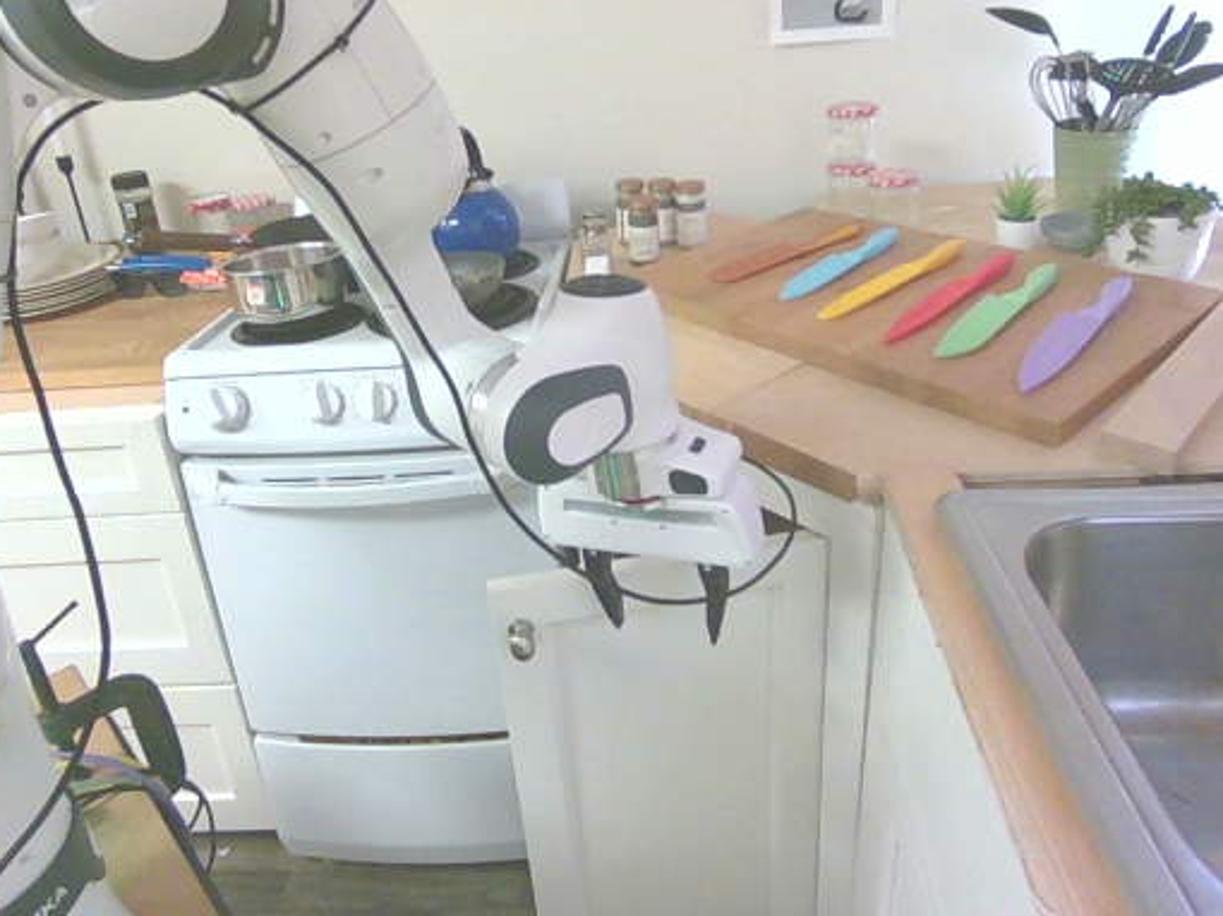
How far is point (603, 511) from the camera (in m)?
0.822
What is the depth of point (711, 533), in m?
0.782
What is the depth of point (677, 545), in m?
0.803
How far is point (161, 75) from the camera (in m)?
0.417
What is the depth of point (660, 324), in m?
0.735
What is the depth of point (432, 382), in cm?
73.9
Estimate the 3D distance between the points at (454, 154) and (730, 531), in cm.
38.9
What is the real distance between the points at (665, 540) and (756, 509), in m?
0.085
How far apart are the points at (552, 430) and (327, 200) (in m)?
0.223
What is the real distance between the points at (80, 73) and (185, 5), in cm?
5.4
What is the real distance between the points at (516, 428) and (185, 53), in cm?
33.6
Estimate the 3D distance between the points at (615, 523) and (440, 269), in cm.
27.4
